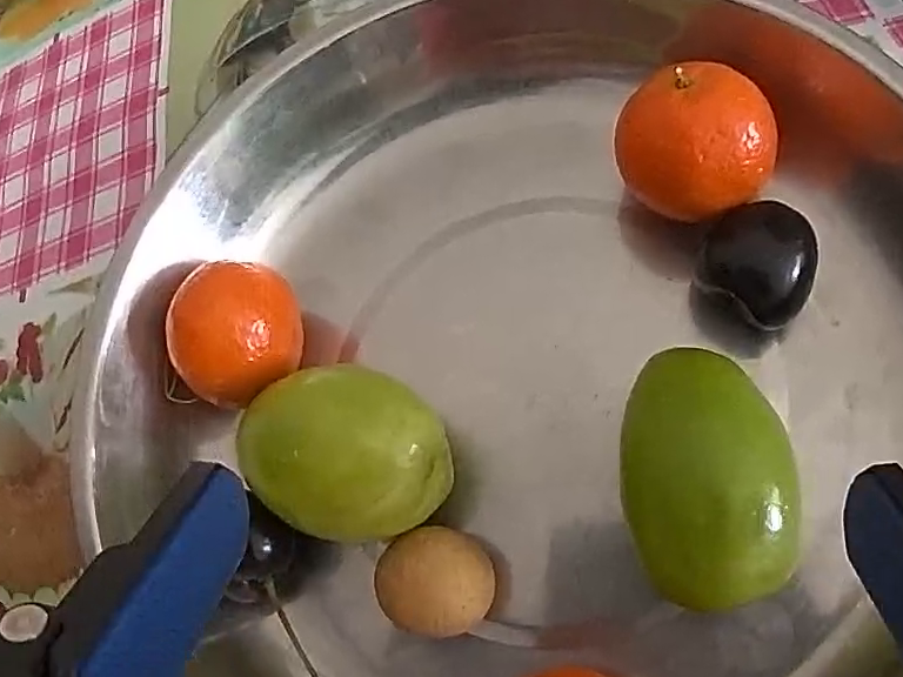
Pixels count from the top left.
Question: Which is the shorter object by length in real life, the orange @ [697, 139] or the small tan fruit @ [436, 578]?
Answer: small tan fruit

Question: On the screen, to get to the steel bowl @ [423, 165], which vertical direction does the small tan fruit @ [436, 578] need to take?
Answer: up

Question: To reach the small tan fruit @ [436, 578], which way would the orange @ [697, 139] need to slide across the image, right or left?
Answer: left

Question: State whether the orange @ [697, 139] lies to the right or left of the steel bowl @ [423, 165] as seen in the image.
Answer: right

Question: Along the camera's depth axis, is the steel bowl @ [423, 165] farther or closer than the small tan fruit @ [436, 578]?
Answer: farther

